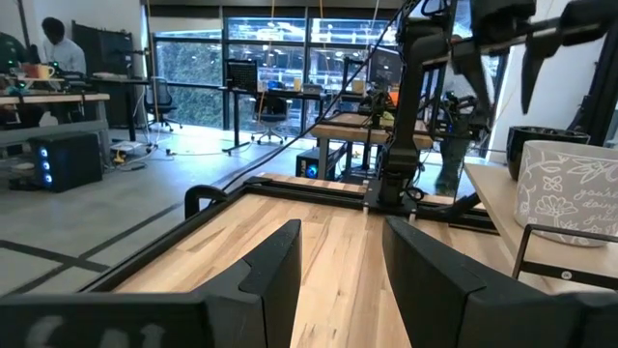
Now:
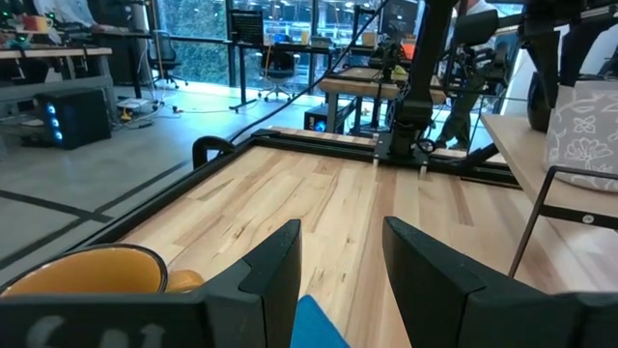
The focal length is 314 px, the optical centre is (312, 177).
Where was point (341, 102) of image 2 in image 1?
[332, 146]
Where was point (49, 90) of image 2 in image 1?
[43, 134]
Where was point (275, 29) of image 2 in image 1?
[269, 75]
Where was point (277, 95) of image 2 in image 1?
[270, 138]
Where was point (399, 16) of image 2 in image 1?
[385, 67]
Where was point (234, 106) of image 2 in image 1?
[227, 149]
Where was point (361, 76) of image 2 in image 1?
[351, 122]
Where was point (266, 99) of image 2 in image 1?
[258, 141]
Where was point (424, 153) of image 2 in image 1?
[413, 200]
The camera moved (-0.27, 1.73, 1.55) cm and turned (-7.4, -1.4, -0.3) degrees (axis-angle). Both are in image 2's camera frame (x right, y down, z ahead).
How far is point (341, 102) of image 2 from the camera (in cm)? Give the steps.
Same point in image 1: (332, 146)
Lens distortion: small
Without the rotation = (332, 146) rotated by (7.4, 1.4, 0.3) degrees = (341, 104)
Parallax in y = 104 − 102 = 2 px, too small to triangulate
Depth by eye ≈ 243.9 cm
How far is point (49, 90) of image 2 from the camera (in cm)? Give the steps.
Same point in image 1: (43, 134)
Lens distortion: small
Without the rotation = (43, 134) rotated by (7.4, 1.4, 0.3) degrees = (50, 92)
Parallax in y = 92 − 90 = 2 px, too small to triangulate
Depth by eye ≈ 279.7 cm
